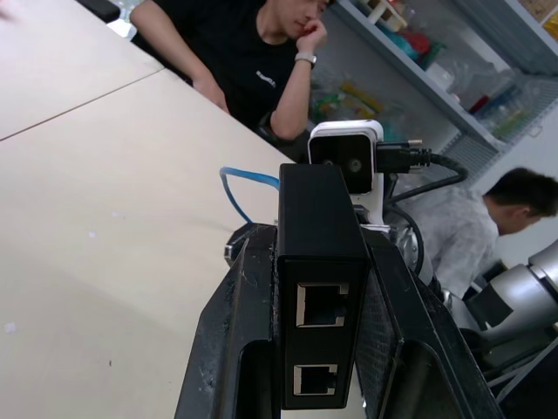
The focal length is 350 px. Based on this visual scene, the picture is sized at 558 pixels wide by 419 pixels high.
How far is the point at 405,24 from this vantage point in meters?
1.439

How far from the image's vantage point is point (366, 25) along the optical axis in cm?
138.8

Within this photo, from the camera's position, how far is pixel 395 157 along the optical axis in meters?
0.197

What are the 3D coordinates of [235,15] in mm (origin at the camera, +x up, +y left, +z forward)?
(511, 111, 891)

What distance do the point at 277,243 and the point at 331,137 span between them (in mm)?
140

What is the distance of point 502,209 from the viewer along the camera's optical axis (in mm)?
1163

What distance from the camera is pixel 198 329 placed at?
64 millimetres

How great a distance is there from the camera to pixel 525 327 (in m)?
0.332

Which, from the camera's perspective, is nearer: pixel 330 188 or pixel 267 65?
pixel 330 188

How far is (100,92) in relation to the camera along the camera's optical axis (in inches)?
16.49

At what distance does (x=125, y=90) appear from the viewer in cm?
46.8

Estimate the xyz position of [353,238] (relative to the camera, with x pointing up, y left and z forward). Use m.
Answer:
(-0.006, -0.016, 0.076)

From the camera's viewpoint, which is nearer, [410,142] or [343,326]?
[343,326]

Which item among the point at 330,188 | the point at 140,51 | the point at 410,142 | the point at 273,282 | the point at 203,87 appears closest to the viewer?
the point at 273,282

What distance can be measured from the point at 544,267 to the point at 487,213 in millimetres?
880

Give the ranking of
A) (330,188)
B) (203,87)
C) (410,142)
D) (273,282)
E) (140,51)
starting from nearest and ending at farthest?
1. (273,282)
2. (330,188)
3. (410,142)
4. (140,51)
5. (203,87)

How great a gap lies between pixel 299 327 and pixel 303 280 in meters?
0.013

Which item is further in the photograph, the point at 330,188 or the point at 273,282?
the point at 330,188

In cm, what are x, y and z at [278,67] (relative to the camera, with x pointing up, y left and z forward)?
(38.9, 0.0, 93.1)

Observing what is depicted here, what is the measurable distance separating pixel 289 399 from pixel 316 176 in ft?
0.196

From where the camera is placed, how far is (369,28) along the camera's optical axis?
54.86 inches

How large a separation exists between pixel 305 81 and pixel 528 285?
74.7cm
